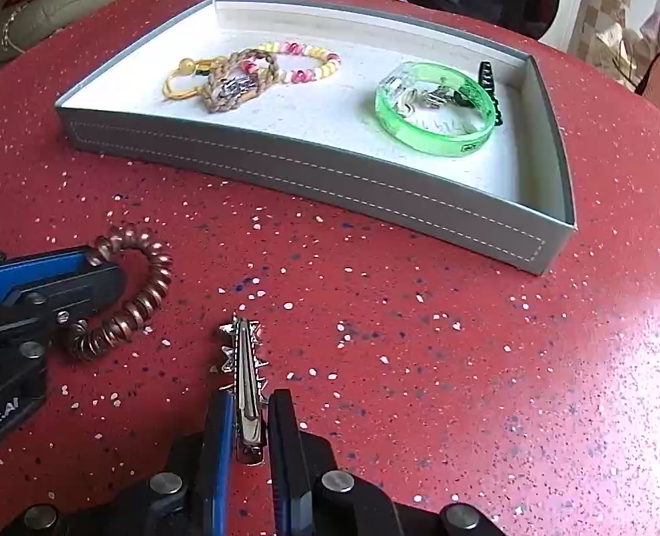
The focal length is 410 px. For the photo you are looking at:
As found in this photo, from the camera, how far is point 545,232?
0.531 feet

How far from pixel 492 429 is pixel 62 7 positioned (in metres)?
1.208

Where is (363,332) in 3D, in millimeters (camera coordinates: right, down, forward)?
(13, 25, 161)

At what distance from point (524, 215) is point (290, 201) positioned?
0.363ft

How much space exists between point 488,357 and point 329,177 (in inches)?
4.10

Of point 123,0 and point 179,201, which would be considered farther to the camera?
point 123,0

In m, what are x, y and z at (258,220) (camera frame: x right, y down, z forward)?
(-0.034, -0.023, 0.192)

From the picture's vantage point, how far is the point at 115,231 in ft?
0.497

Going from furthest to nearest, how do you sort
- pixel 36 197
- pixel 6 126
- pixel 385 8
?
pixel 385 8
pixel 6 126
pixel 36 197

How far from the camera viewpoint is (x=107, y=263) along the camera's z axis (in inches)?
5.71

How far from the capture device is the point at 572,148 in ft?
0.854

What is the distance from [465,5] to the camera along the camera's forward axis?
39.59 inches

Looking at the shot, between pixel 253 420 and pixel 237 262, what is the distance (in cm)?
8.0

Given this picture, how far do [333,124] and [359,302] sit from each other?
0.392 feet

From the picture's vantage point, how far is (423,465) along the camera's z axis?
0.131m

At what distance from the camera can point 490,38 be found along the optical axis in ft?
1.239

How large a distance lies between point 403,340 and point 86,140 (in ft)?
0.701

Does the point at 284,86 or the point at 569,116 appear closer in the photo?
the point at 284,86

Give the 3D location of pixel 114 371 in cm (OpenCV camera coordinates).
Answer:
(-8.4, 4.1, 14.1)

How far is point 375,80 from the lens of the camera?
274 millimetres

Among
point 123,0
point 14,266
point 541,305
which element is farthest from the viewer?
point 123,0

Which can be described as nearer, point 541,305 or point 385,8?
point 541,305

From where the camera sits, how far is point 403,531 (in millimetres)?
66
